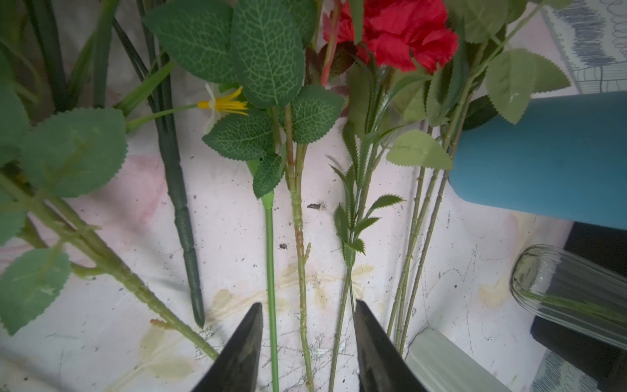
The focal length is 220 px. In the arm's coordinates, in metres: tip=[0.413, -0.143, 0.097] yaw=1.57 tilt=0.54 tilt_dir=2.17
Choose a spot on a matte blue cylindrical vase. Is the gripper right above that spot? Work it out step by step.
Matte blue cylindrical vase: pixel (547, 165)
Going straight down, the gripper lands at: (262, 244)
Error right in the image ≈ 0.190 m
Error up in the image ≈ 0.055 m
Image right, in the arm's axes = (cos(yaw), sin(yaw)) = (cos(1.57), sin(1.57)) = (0.001, 1.000)
Image up, in the arm's axes = (-sin(yaw), cos(yaw)) = (-1.000, 0.001)
Move = error right × image right + error up × image up = 0.190 × (0.001, 1.000) + 0.055 × (-1.000, 0.001) = (-0.055, 0.190) m
Target = tip + move = (0.413, -0.143) + (-0.055, 0.190) = (0.358, 0.047) m
Length of the move = √((-0.055)² + 0.190²) = 0.198 m
Lined up (within 0.02 m)? 0.198 ≥ 0.02, so no
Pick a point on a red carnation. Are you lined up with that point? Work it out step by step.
Red carnation: pixel (406, 29)
Going straight down, the gripper lands at: (262, 244)
Error right in the image ≈ 0.064 m
Error up in the image ≈ 0.124 m
Image right, in the arm's axes = (cos(yaw), sin(yaw)) = (cos(1.57), sin(1.57)) = (0.001, 1.000)
Image up, in the arm's axes = (-sin(yaw), cos(yaw)) = (-1.000, 0.001)
Move = error right × image right + error up × image up = 0.064 × (0.001, 1.000) + 0.124 × (-1.000, 0.001) = (-0.124, 0.064) m
Target = tip + move = (0.413, -0.143) + (-0.124, 0.064) = (0.289, -0.079) m
Length of the move = √((-0.124)² + 0.064²) = 0.140 m
Lined up (within 0.02 m)? 0.140 ≥ 0.02, so no
